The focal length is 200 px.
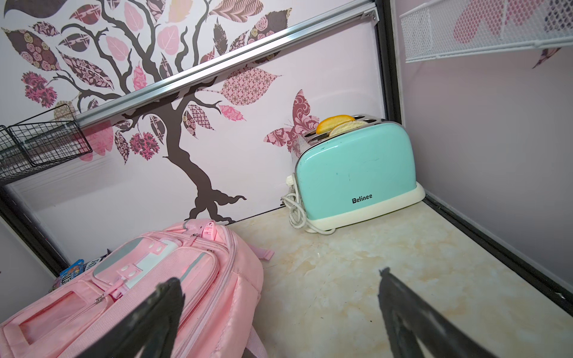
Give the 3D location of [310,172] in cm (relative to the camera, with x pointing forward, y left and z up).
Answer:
(43.2, -6.5, 0.4)

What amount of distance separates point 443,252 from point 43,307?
0.72m

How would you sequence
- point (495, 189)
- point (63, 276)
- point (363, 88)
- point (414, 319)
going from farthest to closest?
1. point (63, 276)
2. point (363, 88)
3. point (495, 189)
4. point (414, 319)

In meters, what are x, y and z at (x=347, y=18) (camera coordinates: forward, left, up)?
(0.488, -0.163, 0.354)

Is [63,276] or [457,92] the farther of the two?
[63,276]

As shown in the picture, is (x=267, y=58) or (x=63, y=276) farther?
(x=63, y=276)

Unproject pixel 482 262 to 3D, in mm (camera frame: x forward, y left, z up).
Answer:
(310, -313, -127)

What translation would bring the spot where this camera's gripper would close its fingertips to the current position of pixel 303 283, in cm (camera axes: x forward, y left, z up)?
(28.6, -4.3, -14.3)

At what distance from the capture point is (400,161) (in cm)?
42.0

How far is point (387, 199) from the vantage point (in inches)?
17.52

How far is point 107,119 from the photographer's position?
0.58 metres

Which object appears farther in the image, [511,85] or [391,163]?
[391,163]

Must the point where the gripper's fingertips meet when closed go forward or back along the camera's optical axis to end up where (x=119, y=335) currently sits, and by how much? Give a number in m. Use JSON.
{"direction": "back", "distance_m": 0.034}

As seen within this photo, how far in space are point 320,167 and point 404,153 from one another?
17.4cm

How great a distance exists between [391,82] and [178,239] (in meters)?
0.66

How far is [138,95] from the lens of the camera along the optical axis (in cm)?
54.4

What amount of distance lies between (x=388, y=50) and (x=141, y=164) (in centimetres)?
77.4

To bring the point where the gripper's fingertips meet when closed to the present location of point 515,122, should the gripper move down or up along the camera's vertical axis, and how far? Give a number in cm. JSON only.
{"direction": "up", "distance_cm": 12.1}

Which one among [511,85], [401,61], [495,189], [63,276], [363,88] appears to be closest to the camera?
[511,85]

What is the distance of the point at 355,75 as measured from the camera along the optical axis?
21.93 inches

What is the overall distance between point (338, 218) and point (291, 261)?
0.457 feet

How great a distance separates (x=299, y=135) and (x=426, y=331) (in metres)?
0.57

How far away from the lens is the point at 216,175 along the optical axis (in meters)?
0.65

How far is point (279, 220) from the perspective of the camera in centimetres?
60.3

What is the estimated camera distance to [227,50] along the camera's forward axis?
53.2cm

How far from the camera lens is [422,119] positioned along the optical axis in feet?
1.60

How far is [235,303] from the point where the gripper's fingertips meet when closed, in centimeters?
19.2
